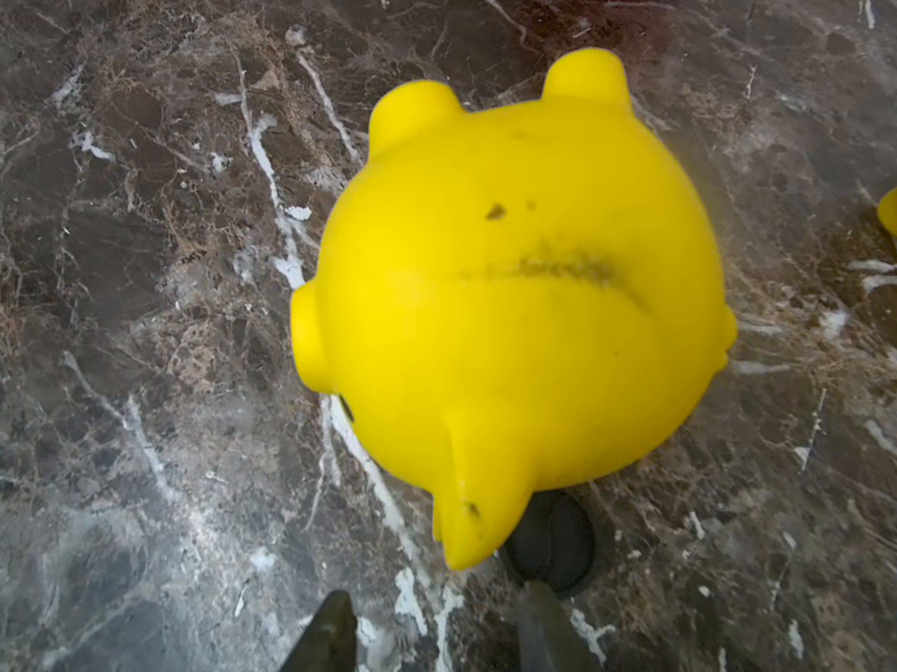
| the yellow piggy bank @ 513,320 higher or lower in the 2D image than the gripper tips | higher |
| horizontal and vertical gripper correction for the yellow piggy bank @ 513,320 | 1.3 centimeters right, 5.6 centimeters up |
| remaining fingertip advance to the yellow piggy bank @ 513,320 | 1.3 centimeters |
